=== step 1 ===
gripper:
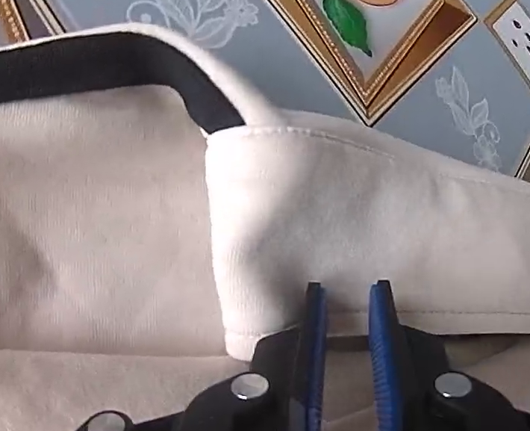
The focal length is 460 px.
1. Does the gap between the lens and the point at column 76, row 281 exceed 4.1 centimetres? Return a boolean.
true
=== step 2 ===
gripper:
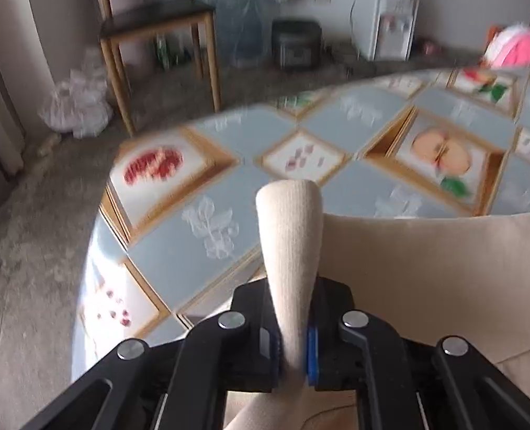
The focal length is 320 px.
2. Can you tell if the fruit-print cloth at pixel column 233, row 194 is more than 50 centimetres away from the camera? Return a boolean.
false
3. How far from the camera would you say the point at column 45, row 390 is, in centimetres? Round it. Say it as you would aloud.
fifty-five centimetres
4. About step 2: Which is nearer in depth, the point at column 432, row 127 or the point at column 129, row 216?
the point at column 129, row 216
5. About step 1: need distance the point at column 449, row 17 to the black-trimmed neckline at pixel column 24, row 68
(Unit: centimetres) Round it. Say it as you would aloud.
twenty-two centimetres
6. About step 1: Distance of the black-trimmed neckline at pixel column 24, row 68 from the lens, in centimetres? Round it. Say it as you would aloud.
ten centimetres
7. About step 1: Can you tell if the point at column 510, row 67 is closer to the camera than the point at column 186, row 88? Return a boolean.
false
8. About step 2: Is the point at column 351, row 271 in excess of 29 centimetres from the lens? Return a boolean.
false
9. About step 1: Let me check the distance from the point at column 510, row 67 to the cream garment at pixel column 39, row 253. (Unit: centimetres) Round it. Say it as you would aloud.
twenty-seven centimetres
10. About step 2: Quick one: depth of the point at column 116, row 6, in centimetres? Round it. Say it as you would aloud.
one hundred ten centimetres
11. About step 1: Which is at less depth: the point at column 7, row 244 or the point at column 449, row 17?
the point at column 7, row 244
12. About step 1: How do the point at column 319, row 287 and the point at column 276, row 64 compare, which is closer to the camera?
the point at column 319, row 287
